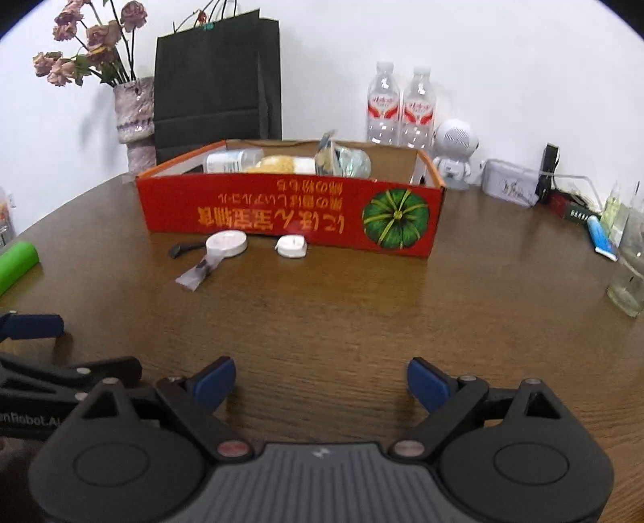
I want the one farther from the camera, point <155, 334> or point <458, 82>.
point <458, 82>
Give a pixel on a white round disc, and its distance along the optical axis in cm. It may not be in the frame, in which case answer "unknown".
<226, 243>, 26.8 cm
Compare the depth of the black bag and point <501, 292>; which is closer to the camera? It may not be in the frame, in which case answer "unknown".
point <501, 292>
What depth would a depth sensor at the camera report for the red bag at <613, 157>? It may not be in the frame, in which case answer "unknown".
unknown
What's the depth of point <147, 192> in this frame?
28.1 cm
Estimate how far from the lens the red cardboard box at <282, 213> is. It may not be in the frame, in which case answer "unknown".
27.1 cm
